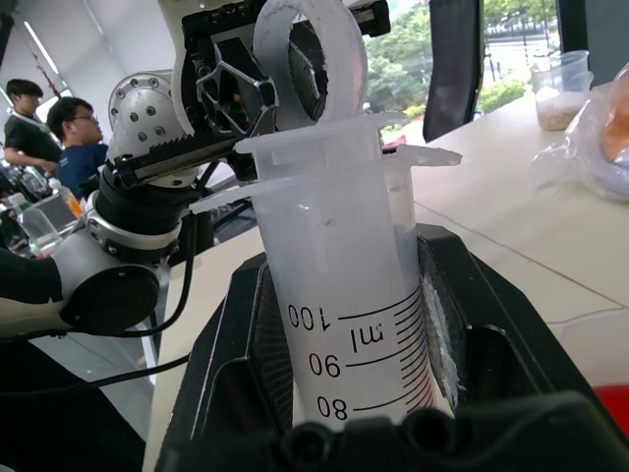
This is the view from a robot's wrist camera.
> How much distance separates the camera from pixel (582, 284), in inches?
13 in.
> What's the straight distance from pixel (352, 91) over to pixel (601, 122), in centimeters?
48 cm.
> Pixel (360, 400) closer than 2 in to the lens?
No.
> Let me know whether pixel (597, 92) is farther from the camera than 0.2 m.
Yes.
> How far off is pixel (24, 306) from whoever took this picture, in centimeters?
25 cm.
